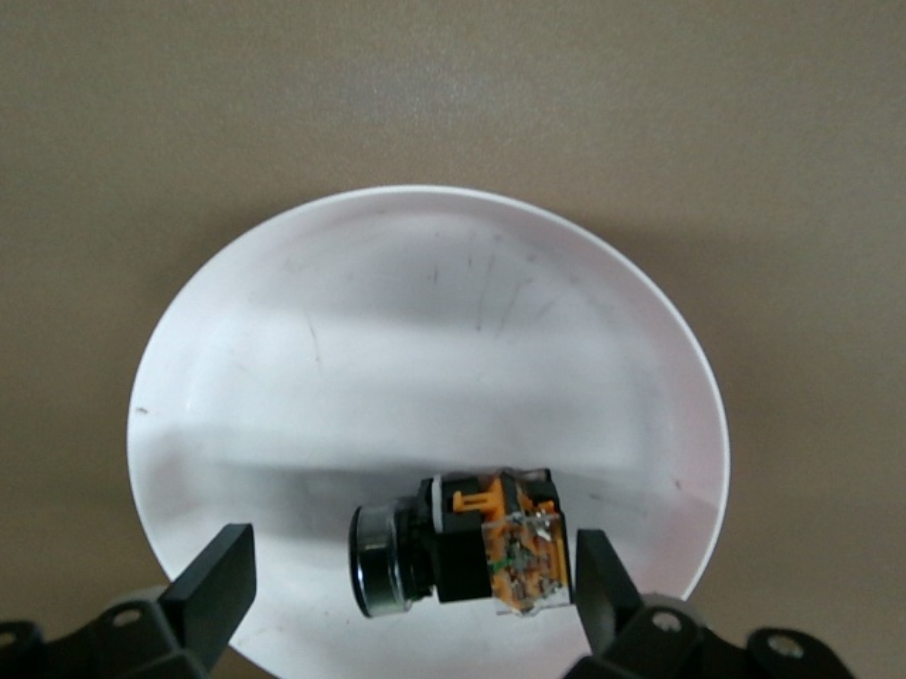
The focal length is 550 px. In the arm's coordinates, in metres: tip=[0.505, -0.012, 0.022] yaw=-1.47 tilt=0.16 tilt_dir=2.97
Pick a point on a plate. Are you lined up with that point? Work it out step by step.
Plate: pixel (388, 338)
Going straight down, the gripper lands at: (420, 541)
Error right in the picture ~ -0.010 m
Error up in the picture ~ 0.057 m
Picture right, in the arm's axes = (cos(yaw), sin(yaw)) = (cos(-1.47), sin(-1.47)) = (0.101, -0.995)
Picture up, in the arm's axes = (-sin(yaw), cos(yaw)) = (0.995, 0.101)
Move = error right * picture right + error up * picture up = -0.010 * (0.101, -0.995) + 0.057 * (0.995, 0.101) = (0.056, 0.016) m
Goal = tip + move = (0.505, -0.012) + (0.056, 0.016) = (0.561, 0.004) m
Length of the move = sqrt(0.056**2 + 0.016**2) = 0.058 m
Lined up (within 0.02 m)? 0.058 >= 0.02, so no
